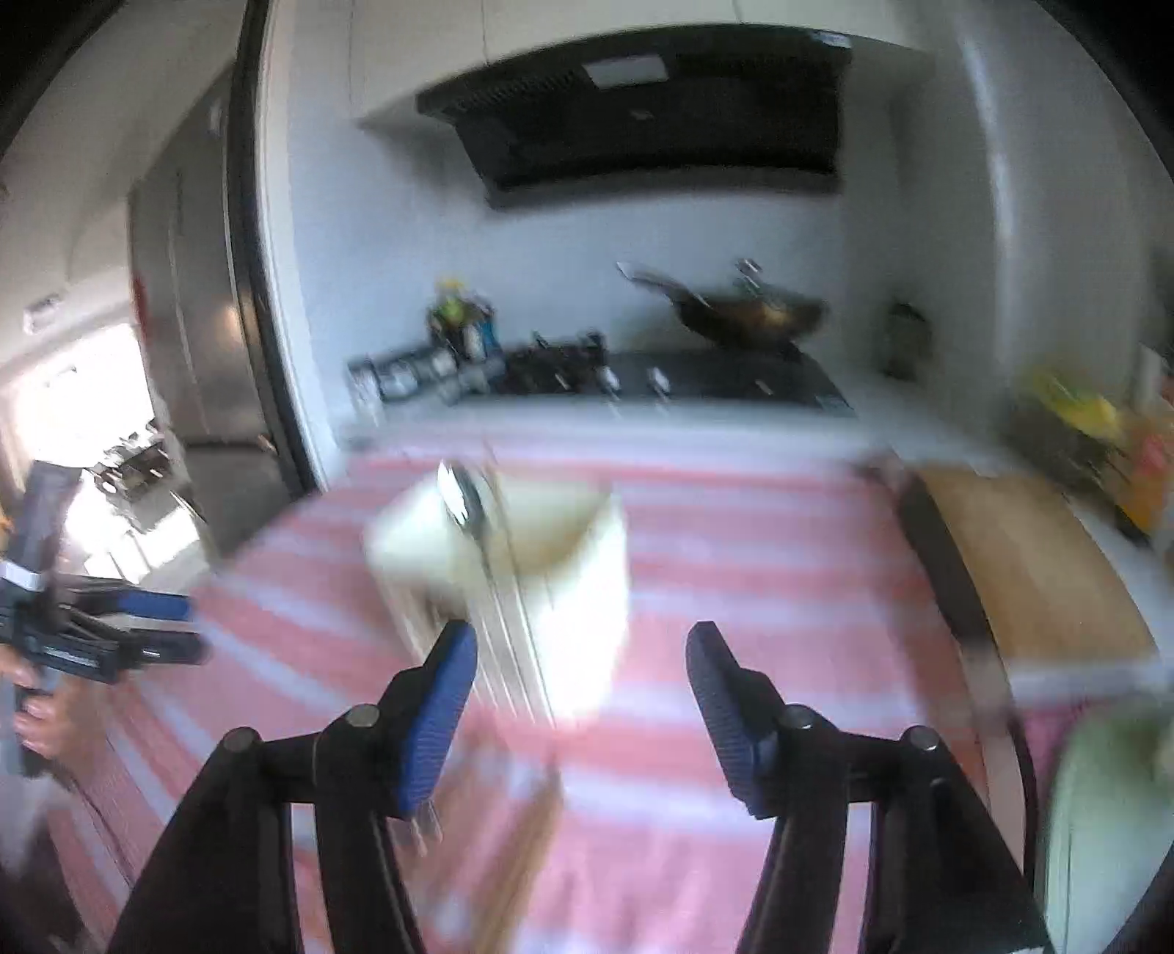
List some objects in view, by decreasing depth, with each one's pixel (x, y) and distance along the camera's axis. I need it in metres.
1. black gas stove: [585, 365]; 0.946 m
2. metal spoon: [458, 492]; 0.364 m

